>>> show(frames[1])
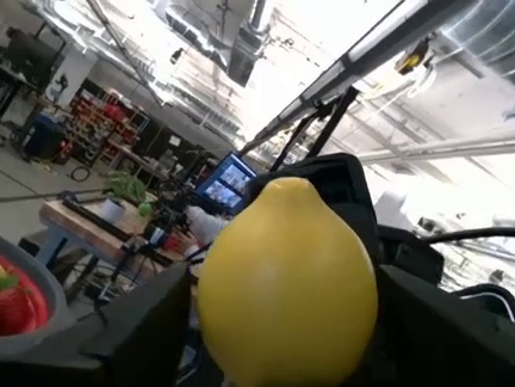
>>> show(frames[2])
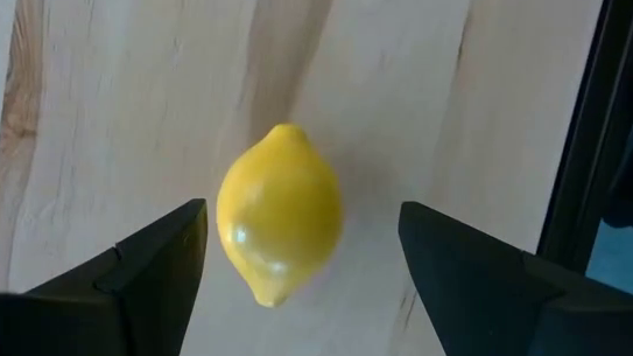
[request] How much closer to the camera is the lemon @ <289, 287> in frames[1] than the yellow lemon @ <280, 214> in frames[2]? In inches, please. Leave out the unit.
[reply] 1.4
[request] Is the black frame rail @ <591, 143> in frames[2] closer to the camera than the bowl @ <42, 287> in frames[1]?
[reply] Yes
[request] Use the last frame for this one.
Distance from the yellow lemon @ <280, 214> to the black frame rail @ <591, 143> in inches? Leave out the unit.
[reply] 5.3
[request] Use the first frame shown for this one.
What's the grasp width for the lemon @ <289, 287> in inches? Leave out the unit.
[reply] 1.8
